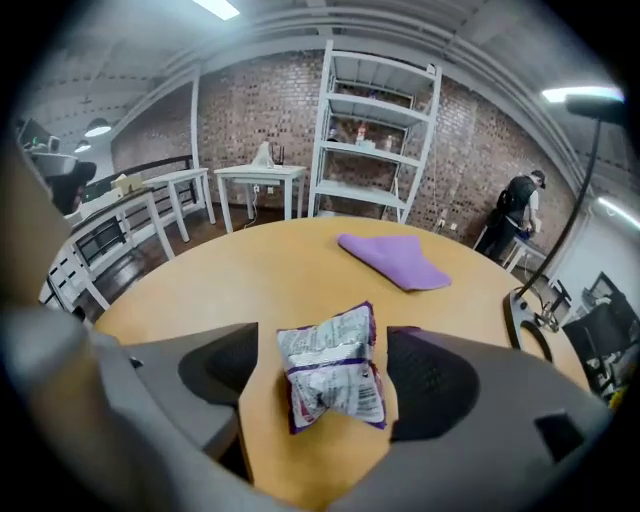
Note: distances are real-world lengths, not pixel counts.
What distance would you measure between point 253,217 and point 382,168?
6.186 ft

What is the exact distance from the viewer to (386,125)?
135.8 centimetres

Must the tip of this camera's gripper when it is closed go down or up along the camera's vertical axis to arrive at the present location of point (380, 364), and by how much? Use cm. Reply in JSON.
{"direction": "down", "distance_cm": 5.3}

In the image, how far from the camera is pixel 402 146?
1443mm

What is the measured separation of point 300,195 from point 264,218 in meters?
0.686

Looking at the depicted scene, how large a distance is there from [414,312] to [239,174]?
153.8 centimetres

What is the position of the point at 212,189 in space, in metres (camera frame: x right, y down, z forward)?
(-1.934, -1.139, 2.229)

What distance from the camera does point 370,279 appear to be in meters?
0.216

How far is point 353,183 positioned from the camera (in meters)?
1.835

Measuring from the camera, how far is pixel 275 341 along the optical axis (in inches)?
5.20

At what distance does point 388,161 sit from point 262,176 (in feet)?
4.807

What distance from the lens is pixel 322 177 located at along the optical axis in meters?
1.828

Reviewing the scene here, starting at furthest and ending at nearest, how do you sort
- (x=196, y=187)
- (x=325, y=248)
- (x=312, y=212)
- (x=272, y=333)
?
(x=196, y=187) → (x=312, y=212) → (x=325, y=248) → (x=272, y=333)

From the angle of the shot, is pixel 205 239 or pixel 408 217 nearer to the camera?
pixel 205 239

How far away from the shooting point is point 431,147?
4.567ft

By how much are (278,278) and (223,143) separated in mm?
2794

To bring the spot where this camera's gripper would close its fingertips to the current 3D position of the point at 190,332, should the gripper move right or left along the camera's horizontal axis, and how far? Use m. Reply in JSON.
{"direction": "left", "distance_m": 0.132}

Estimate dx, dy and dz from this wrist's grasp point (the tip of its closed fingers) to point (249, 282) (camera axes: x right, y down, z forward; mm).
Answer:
(-90, -14, 84)

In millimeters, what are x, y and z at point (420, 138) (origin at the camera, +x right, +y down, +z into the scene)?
(1206, -1398, 1370)

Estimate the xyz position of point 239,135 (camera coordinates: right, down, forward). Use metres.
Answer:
(-1.201, -1.735, 1.722)

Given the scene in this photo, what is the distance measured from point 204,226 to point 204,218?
0.316 meters

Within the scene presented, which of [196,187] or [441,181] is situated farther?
[196,187]

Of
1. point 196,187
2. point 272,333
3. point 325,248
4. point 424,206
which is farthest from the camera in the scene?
point 196,187

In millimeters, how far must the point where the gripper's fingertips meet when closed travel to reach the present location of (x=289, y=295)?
82

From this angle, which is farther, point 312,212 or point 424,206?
point 424,206

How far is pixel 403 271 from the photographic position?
0.209 meters

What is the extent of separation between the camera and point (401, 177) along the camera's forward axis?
1.670m
